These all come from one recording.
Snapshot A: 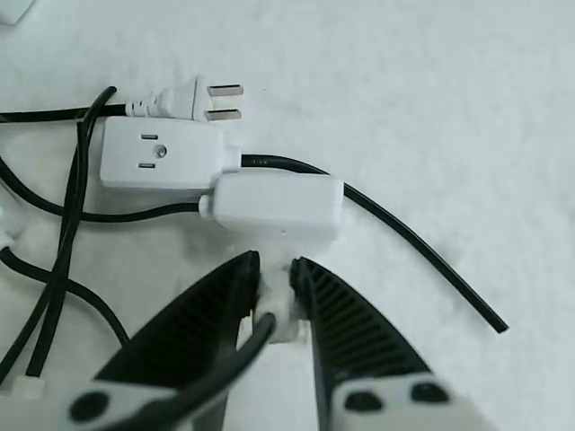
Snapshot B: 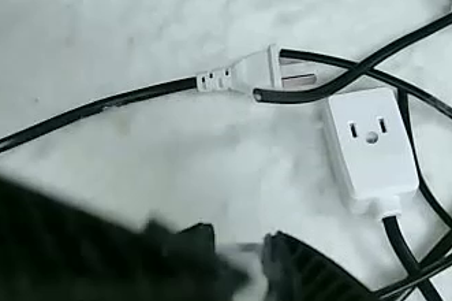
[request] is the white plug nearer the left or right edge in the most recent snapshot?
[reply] right
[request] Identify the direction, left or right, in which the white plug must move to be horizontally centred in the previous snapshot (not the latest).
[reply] right
